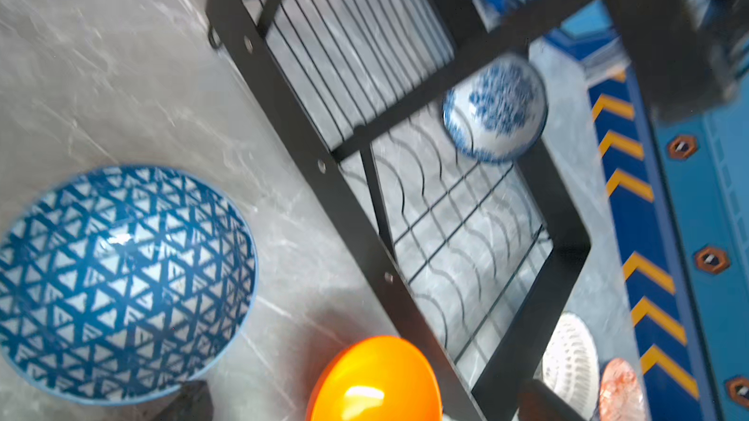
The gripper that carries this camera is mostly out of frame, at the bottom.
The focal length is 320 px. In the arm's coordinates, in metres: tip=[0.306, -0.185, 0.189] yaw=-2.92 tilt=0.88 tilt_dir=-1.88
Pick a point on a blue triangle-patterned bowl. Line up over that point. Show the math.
Blue triangle-patterned bowl: at (122, 285)
Going straight down, the gripper lands at: (240, 346)
Error right in the image ≈ -0.077 m
Error up in the image ≈ 0.040 m
Image right, in the arm's axes = (cos(yaw), sin(yaw)) = (cos(-2.92), sin(-2.92)) = (-0.976, -0.220)
Image up, in the arm's axes = (-sin(yaw), cos(yaw)) = (0.220, -0.976)
Move = error right · image right + error up · image up = -0.077 · (-0.976, -0.220) + 0.040 · (0.220, -0.976) = (0.084, -0.022) m
Target = tip + move = (0.306, -0.185) + (0.084, -0.022) = (0.390, -0.207) m
Distance to move = √(0.084² + (-0.022)²) = 0.087 m
Lined up already (within 0.02 m)? 0.087 ≥ 0.02, so no
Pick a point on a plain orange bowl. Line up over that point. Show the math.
Plain orange bowl: at (374, 410)
Going straight down, the gripper lands at: (240, 346)
Error right in the image ≈ 0.108 m
Error up in the image ≈ -0.053 m
Image right, in the arm's axes = (cos(yaw), sin(yaw)) = (cos(-2.92), sin(-2.92)) = (-0.976, -0.220)
Image up, in the arm's axes = (-sin(yaw), cos(yaw)) = (0.220, -0.976)
Move = error right · image right + error up · image up = 0.108 · (-0.976, -0.220) + (-0.053) · (0.220, -0.976) = (-0.117, 0.028) m
Target = tip + move = (0.306, -0.185) + (-0.117, 0.028) = (0.189, -0.157) m
Distance to move = √((-0.117)² + 0.028²) = 0.120 m
Lined up already (within 0.02 m)? 0.120 ≥ 0.02, so no
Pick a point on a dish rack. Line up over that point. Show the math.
Dish rack: at (346, 25)
Going straight down, the gripper lands at: (240, 346)
Error right in the image ≈ 0.081 m
Error up in the image ≈ 0.308 m
Image right, in the arm's axes = (cos(yaw), sin(yaw)) = (cos(-2.92), sin(-2.92)) = (-0.976, -0.220)
Image up, in the arm's axes = (-sin(yaw), cos(yaw)) = (0.220, -0.976)
Move = error right · image right + error up · image up = 0.081 · (-0.976, -0.220) + 0.308 · (0.220, -0.976) = (-0.011, -0.318) m
Target = tip + move = (0.306, -0.185) + (-0.011, -0.318) = (0.295, -0.503) m
Distance to move = √((-0.011)² + (-0.318)²) = 0.318 m
Lined up already (within 0.02 m)? 0.318 ≥ 0.02, so no
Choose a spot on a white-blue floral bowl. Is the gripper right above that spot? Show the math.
White-blue floral bowl: at (494, 109)
Going straight down, the gripper lands at: (240, 346)
Error right in the image ≈ 0.265 m
Error up in the image ≈ 0.246 m
Image right, in the arm's axes = (cos(yaw), sin(yaw)) = (cos(-2.92), sin(-2.92)) = (-0.976, -0.220)
Image up, in the arm's axes = (-sin(yaw), cos(yaw)) = (0.220, -0.976)
Move = error right · image right + error up · image up = 0.265 · (-0.976, -0.220) + 0.246 · (0.220, -0.976) = (-0.205, -0.298) m
Target = tip + move = (0.306, -0.185) + (-0.205, -0.298) = (0.101, -0.483) m
Distance to move = √((-0.205)² + (-0.298)²) = 0.362 m
Lined up (within 0.02 m)? 0.362 ≥ 0.02, so no
